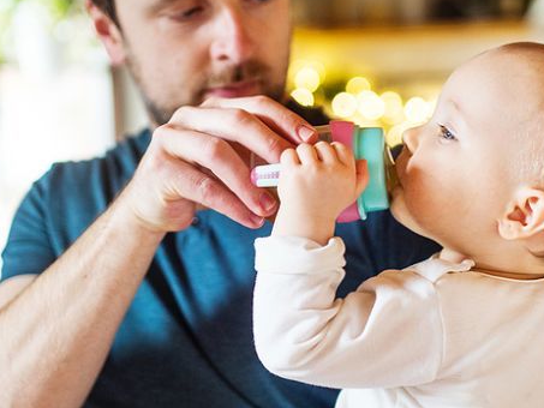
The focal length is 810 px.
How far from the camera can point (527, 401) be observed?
0.82 metres

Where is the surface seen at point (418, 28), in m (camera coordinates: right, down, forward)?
(0.66, -0.79, 3.63)

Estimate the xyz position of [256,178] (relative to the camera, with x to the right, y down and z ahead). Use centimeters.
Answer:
(-2, -3, 81)

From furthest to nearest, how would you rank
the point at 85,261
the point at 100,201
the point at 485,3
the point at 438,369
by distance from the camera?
the point at 485,3, the point at 100,201, the point at 85,261, the point at 438,369

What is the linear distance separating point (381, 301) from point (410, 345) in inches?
1.9

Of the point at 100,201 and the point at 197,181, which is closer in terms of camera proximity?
the point at 197,181

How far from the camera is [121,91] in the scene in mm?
3233

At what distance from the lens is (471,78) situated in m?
0.83

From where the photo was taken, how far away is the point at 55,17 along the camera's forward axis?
104 inches

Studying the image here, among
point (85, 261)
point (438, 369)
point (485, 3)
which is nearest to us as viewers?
point (438, 369)

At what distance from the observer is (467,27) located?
3.51 metres

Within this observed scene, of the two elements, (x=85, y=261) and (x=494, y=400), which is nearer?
(x=494, y=400)

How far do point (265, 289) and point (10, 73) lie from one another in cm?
225

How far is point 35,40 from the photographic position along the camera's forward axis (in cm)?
262

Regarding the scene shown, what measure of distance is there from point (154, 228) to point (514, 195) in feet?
1.31

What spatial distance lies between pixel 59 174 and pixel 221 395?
0.44 m

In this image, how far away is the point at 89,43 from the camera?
2.88 meters

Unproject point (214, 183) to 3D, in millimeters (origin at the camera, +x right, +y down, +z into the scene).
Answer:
(-59, -22, 843)

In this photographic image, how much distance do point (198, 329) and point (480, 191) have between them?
0.46 meters

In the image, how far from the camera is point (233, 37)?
111 centimetres

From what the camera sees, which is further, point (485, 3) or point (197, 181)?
point (485, 3)

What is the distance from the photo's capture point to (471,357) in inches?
30.8

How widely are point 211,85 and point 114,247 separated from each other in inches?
12.0
